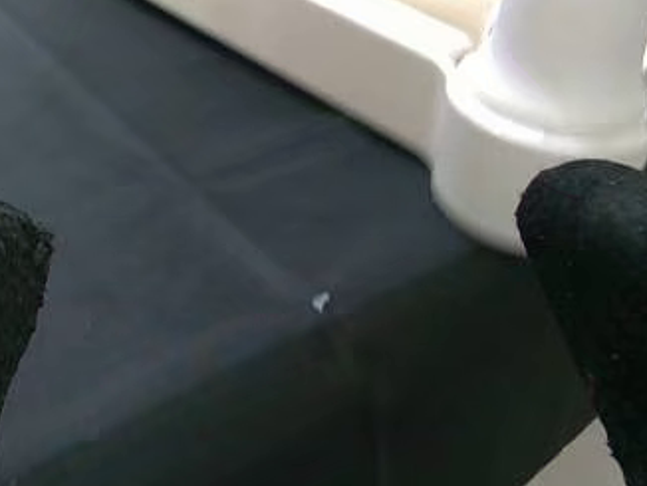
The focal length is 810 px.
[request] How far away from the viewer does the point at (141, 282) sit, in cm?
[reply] 20.8 cm.
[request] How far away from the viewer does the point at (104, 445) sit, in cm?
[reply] 17.4 cm.
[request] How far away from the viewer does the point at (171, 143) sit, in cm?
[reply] 26.0 cm.
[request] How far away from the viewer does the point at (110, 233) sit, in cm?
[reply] 22.1 cm.
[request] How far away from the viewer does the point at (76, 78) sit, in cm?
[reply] 28.8 cm.
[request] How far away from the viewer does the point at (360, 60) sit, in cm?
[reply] 27.8 cm.
